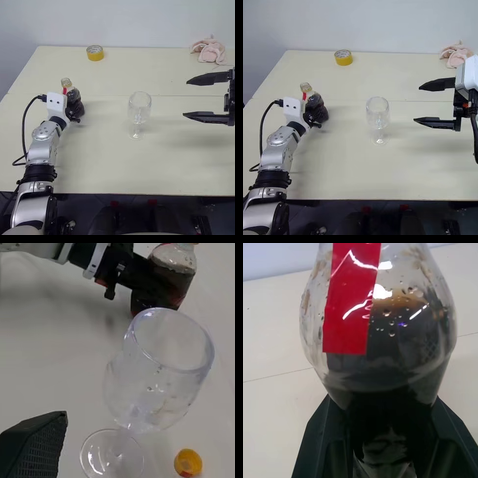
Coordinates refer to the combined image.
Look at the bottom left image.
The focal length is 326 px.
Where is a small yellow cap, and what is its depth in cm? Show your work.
Location: (187, 461)
Opposite edges: (188, 448), (188, 477)
Size in pixels = 477 − 448 = 29 px
Physical size ≈ 3.1 cm
Distance from the camera = focal length × physical size ÷ size in pixels = 326 × 3.1 ÷ 29 = 34.8 cm
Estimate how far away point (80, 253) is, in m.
0.395
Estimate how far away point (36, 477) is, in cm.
7.7
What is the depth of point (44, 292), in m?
0.452
